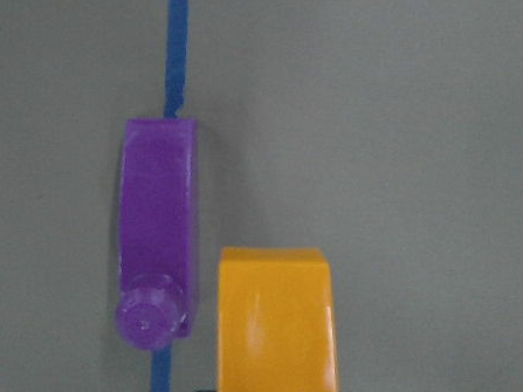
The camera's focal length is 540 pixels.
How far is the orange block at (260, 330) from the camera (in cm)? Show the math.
True span ≈ 3.1 cm
Endpoints: (218, 330), (334, 330)
Span in the image = 334 − 218 = 116 px
Depth = focal length × true span / span in the image = 540 × 3.1 / 116 = 14.4 cm
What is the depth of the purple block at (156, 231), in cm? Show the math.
True span ≈ 9.4 cm
Endpoints: (156, 119), (156, 349)
Span in the image = 349 − 119 = 230 px
Depth = focal length × true span / span in the image = 540 × 9.4 / 230 = 22.1 cm
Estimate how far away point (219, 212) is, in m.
0.27
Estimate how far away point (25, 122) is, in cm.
26.8
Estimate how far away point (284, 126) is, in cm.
26.3
